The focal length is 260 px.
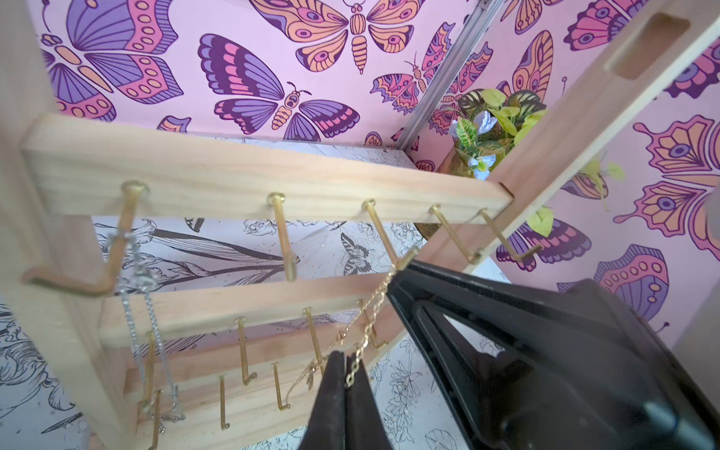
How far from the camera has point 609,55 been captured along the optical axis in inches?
4.86

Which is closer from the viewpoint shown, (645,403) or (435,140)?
(645,403)

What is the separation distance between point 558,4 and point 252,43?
0.58 metres

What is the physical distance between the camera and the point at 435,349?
0.382 ft

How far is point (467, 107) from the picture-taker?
590mm

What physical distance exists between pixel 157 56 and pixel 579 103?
20.64 inches

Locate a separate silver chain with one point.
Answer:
(139, 279)

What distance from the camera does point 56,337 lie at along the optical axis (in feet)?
0.29

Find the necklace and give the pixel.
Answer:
(374, 311)

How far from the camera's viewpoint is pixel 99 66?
35.7 cm

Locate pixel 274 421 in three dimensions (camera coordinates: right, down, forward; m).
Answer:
(-0.084, 0.179, 0.257)

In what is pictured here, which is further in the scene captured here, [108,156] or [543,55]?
[543,55]

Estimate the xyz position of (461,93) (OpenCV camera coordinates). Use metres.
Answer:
(0.259, -0.318, 0.683)

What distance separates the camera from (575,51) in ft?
1.65

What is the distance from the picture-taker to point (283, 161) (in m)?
0.09

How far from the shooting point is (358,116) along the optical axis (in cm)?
66.9

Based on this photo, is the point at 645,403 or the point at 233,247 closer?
the point at 645,403

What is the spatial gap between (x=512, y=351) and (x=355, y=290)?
0.326ft

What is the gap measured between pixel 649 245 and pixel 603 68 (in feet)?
1.67
